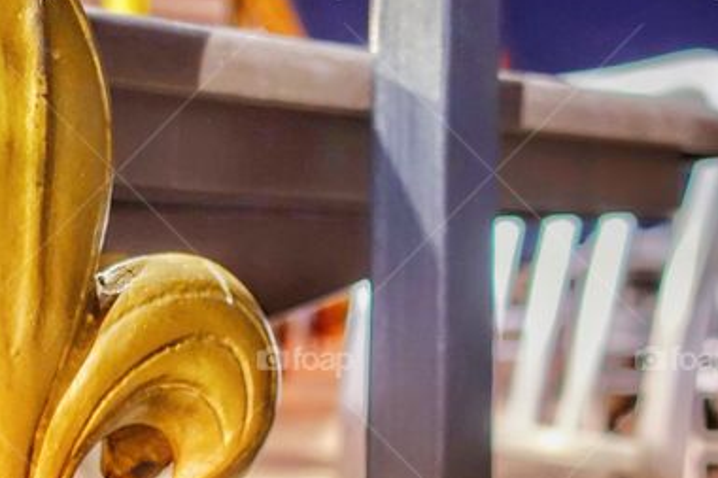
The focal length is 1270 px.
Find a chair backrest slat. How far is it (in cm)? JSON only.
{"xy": [594, 320], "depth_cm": 137.4}
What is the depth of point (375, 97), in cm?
59.0
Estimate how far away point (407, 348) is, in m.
0.587
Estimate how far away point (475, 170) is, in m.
0.580
